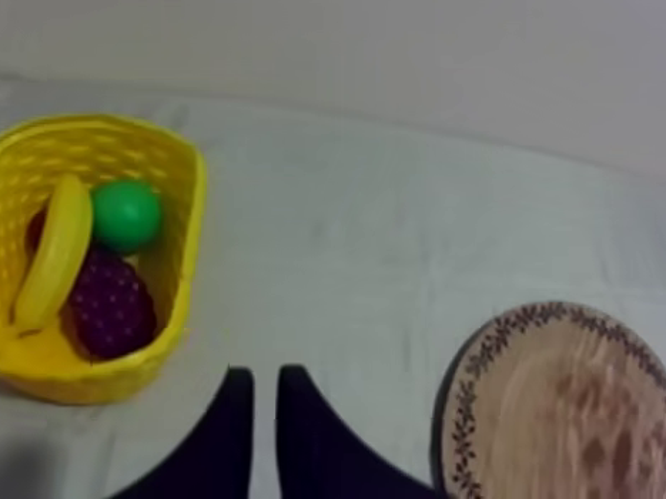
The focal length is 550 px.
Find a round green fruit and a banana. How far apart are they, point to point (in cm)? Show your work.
Round green fruit: pixel (126, 215), depth ≈ 44.7 cm
Banana: pixel (54, 254), depth ≈ 41.0 cm
Offset in the image plane ≈ 5.8 cm
Depth offset = 44.7 - 41.0 = 3.7 cm
Straight-line distance = √(offset in the image plane² + depth offset²) = √(5.8² + 3.7²) = 6.9 cm
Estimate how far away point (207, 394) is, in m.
0.44
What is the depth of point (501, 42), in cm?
53.3
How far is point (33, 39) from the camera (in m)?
0.60
